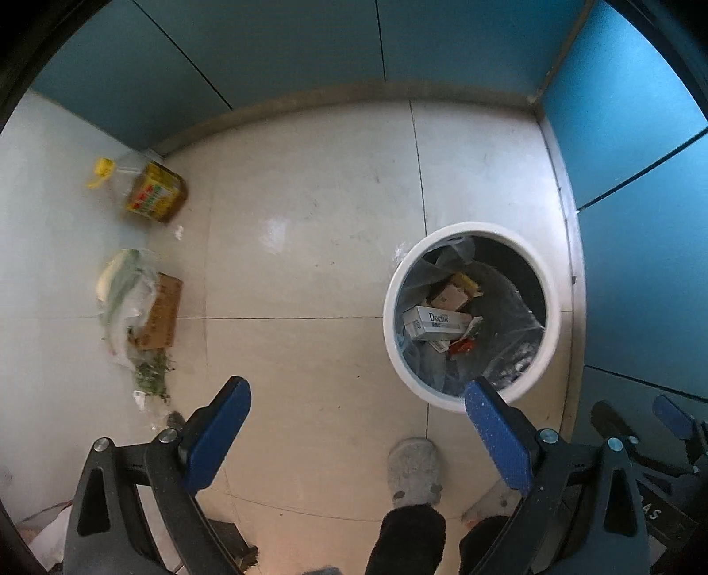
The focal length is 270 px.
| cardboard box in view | yes |
